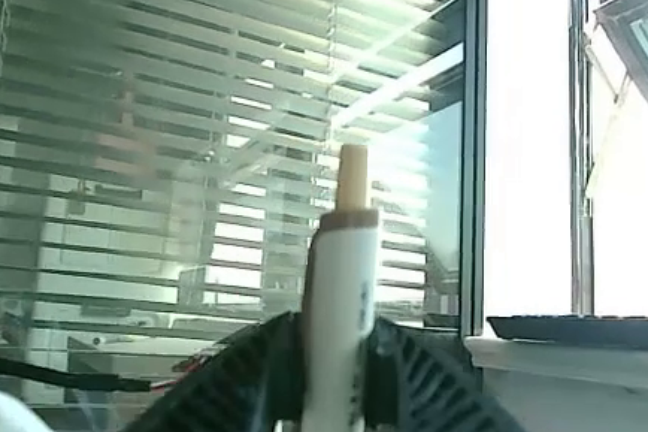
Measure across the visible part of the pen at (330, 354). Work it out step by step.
Real span ~ 1.1 cm
Opposite edges: (304, 352), (367, 357)
Apparent span = sqrt((367 - 304)**2 + (357 - 352)**2) = 63 px
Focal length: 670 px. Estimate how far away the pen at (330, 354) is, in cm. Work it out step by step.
Distance = focal length * real span / apparent span = 670 * 1.1 / 63 = 11.7 cm
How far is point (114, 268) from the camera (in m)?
0.610
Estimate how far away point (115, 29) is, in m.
0.634
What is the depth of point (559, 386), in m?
0.628
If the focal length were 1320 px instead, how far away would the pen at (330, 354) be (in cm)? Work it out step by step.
Distance = focal length * real span / apparent span = 1320 * 1.1 / 63 = 23.0 cm
